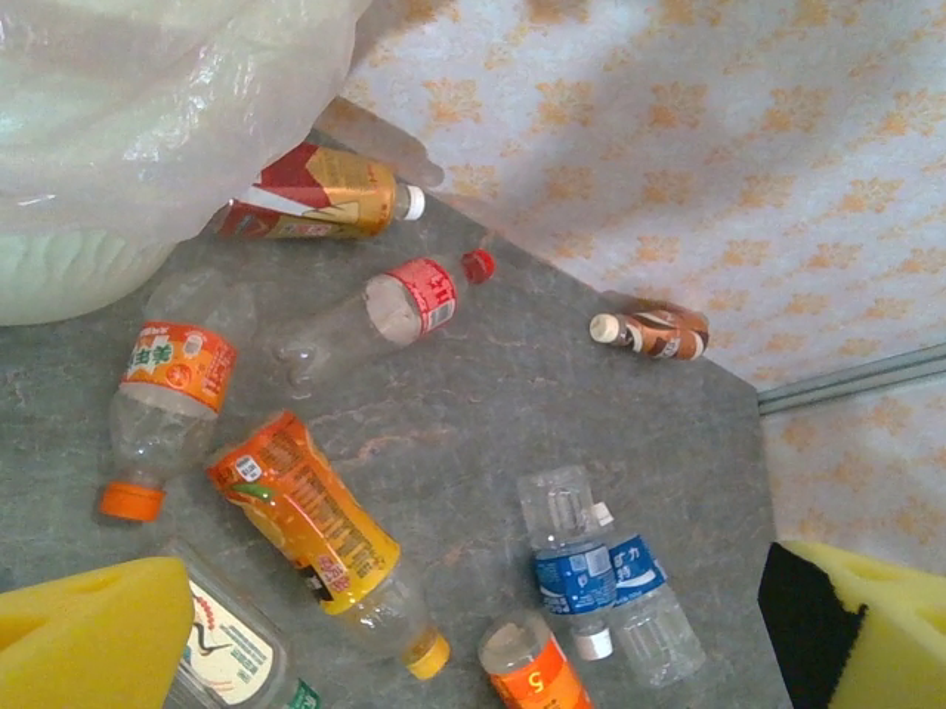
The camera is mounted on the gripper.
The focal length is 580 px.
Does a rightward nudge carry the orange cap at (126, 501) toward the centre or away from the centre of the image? toward the centre
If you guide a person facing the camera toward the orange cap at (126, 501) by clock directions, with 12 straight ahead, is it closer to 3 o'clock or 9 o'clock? 3 o'clock
